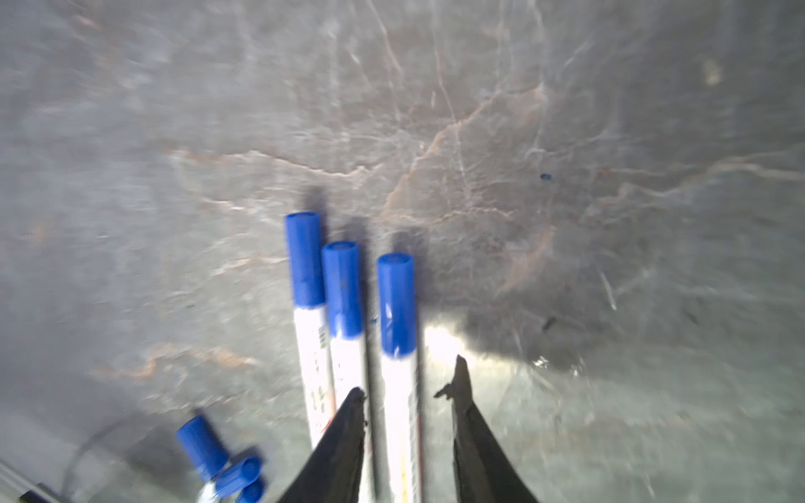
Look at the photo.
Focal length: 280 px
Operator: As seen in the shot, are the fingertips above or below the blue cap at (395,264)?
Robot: below
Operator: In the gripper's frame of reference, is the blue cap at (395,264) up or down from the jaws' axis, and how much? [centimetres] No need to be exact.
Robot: up 4 cm
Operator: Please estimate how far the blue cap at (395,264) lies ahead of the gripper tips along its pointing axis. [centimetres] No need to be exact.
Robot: 2 cm
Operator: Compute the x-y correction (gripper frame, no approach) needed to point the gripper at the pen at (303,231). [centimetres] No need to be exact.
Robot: left 4 cm, up 4 cm
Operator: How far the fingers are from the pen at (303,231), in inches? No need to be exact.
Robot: 3 in
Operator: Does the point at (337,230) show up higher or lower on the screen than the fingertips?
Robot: higher
